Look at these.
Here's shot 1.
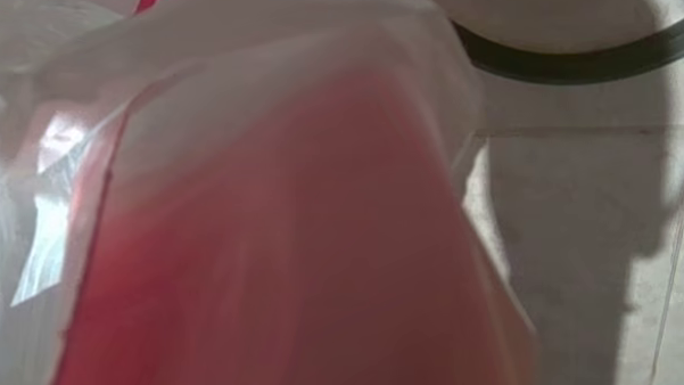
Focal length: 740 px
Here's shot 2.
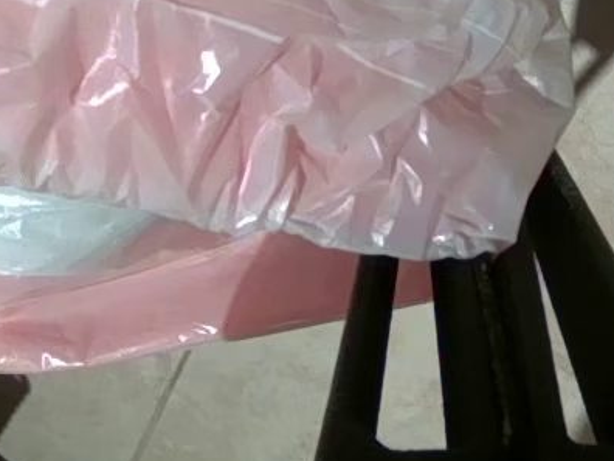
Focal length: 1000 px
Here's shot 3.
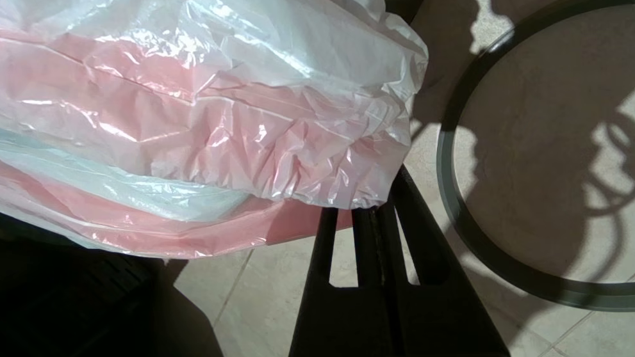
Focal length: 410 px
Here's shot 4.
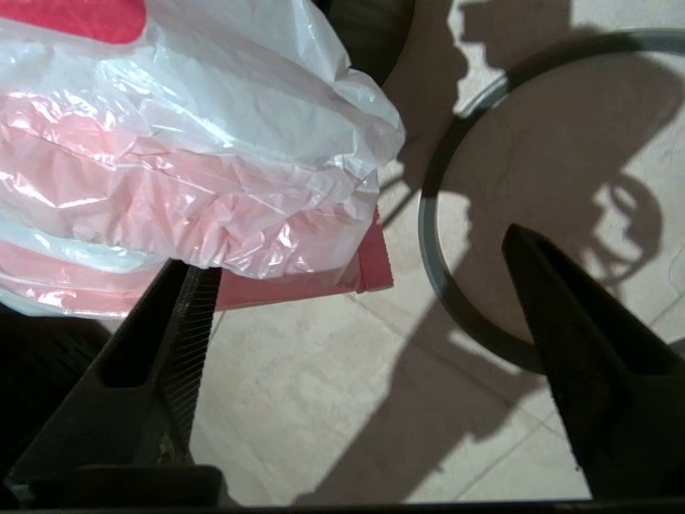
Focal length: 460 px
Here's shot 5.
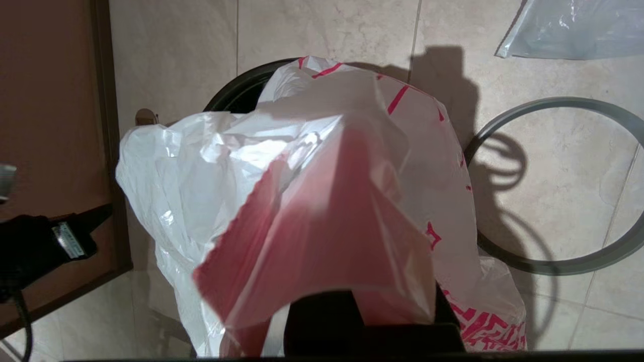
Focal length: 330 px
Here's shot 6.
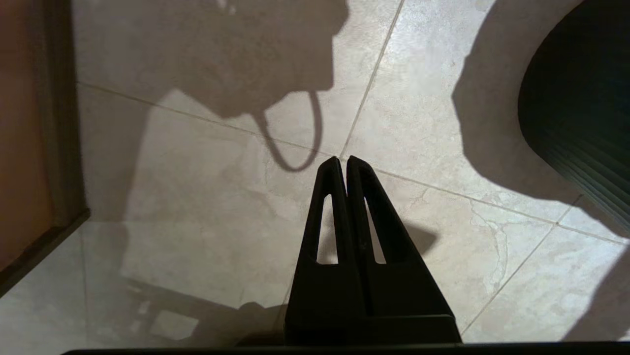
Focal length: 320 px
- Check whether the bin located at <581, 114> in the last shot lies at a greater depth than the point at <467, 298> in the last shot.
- No
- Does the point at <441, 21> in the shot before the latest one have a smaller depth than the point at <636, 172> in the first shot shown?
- Yes
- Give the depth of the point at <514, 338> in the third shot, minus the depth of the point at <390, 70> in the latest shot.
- 2.9 inches
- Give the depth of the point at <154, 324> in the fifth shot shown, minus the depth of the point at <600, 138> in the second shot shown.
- 15.0 inches
